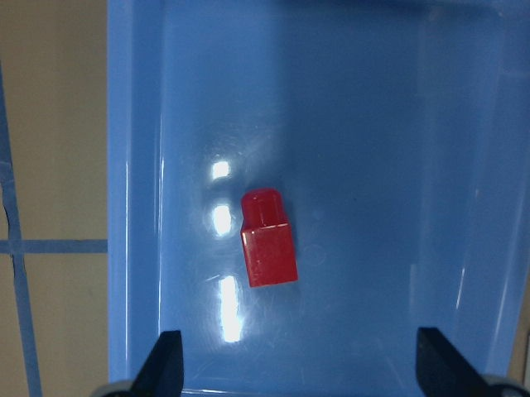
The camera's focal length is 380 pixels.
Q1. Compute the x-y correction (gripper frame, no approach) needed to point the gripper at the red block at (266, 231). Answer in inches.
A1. left 0.5, then up 1.2

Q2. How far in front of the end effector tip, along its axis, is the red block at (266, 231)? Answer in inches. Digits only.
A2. 2.9

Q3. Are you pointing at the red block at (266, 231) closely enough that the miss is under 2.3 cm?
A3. No

